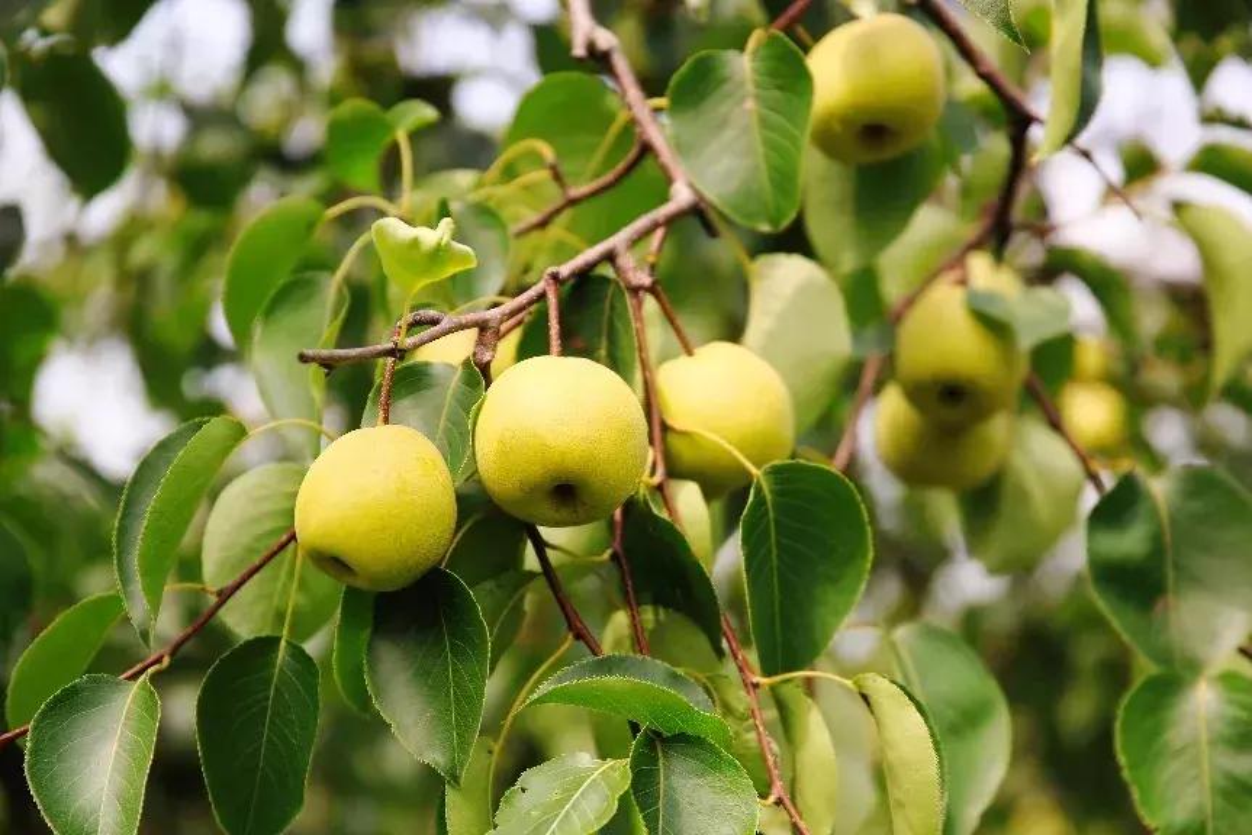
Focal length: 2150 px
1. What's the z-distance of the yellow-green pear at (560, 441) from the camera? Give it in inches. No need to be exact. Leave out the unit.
28
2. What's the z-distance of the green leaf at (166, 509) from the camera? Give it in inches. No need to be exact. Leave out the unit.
30
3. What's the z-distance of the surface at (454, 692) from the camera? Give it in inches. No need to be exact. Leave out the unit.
29
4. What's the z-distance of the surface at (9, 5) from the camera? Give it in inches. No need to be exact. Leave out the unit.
41
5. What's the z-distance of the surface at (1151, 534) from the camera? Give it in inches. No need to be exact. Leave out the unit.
39
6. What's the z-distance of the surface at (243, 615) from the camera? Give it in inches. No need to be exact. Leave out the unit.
34
